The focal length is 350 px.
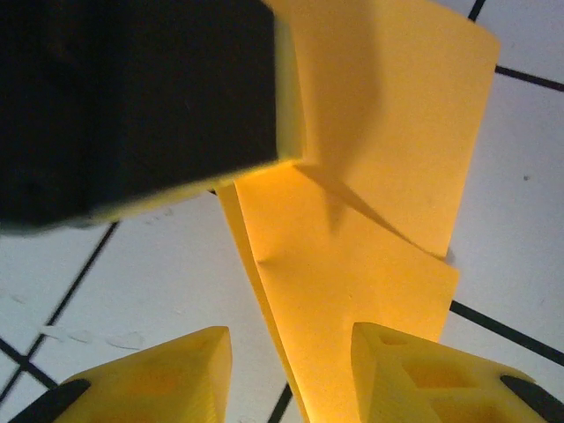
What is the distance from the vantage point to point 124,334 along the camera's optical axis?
0.456 feet

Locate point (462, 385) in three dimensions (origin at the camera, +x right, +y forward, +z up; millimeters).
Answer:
(33, 63, -31)

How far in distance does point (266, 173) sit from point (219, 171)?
8.1 cm

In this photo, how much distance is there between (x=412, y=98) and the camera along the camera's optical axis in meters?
0.148

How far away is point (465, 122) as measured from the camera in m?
0.142

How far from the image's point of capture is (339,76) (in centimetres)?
15.7

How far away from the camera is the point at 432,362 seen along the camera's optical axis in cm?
7.0

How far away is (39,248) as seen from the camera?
15.7 cm

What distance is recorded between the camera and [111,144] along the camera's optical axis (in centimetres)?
5.7

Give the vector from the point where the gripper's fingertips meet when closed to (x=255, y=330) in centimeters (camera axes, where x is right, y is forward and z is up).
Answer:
(-1.2, 3.8, -0.9)

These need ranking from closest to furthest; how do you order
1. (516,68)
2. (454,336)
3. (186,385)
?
(186,385), (454,336), (516,68)

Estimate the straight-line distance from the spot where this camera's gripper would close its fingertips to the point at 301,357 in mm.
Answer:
36

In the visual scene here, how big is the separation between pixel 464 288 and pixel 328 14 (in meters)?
0.137

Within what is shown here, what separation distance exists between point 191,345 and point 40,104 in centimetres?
5.6

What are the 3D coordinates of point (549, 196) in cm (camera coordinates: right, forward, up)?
(9.9, 12.8, 0.7)

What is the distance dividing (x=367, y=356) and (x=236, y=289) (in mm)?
71

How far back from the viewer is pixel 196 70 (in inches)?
2.54

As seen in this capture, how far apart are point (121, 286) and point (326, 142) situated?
0.347 ft

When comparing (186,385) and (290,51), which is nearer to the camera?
(186,385)

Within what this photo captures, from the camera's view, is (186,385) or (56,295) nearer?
(186,385)

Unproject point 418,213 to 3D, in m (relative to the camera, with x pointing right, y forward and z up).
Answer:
(0.053, 0.134, 0.001)

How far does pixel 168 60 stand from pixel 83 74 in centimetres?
1.4

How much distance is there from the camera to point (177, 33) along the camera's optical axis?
0.062m

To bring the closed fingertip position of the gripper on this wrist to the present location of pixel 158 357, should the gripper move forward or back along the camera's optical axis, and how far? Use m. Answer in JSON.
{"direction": "back", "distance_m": 0.020}

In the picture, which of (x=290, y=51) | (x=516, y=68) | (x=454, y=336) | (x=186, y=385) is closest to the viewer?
(x=186, y=385)

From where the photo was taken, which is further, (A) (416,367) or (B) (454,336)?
(B) (454,336)

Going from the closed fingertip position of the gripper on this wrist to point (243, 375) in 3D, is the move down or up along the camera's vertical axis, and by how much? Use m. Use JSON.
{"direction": "down", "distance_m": 0.024}
